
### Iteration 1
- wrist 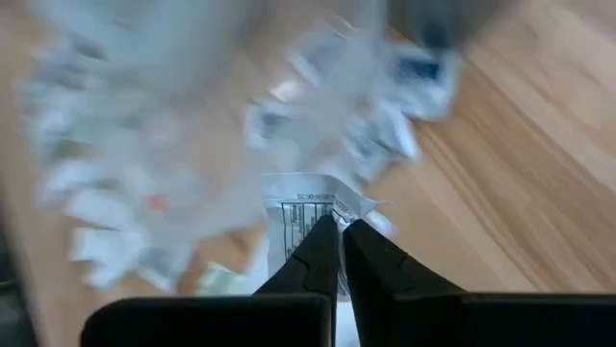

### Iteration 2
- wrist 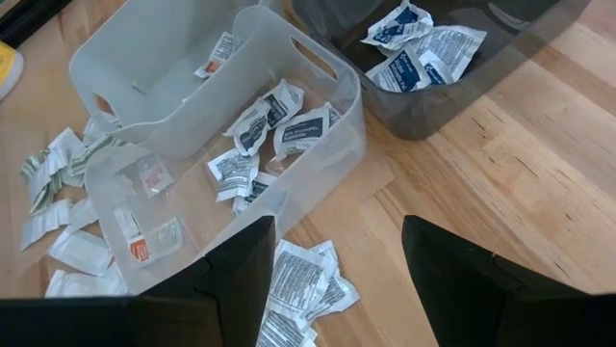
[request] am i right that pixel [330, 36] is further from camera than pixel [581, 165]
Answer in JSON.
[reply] {"estimate": true}
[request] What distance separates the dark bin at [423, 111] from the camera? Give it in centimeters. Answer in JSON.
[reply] {"estimate_cm": 20.5}
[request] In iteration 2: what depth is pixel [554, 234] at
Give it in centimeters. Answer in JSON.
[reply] {"estimate_cm": 19.6}
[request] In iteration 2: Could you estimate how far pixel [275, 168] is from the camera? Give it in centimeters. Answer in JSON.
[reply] {"estimate_cm": 27.4}
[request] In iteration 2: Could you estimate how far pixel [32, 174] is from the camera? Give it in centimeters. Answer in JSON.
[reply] {"estimate_cm": 39.0}
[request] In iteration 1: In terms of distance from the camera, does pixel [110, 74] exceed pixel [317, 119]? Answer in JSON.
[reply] {"estimate": true}
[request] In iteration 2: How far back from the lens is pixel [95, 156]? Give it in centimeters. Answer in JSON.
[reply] {"estimate_cm": 24.4}
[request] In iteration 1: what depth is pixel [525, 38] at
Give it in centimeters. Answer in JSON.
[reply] {"estimate_cm": 19.4}
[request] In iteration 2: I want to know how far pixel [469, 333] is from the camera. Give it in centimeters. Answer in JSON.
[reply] {"estimate_cm": 7.0}
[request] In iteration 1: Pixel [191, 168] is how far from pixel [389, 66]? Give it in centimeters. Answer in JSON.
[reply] {"estimate_cm": 18.8}
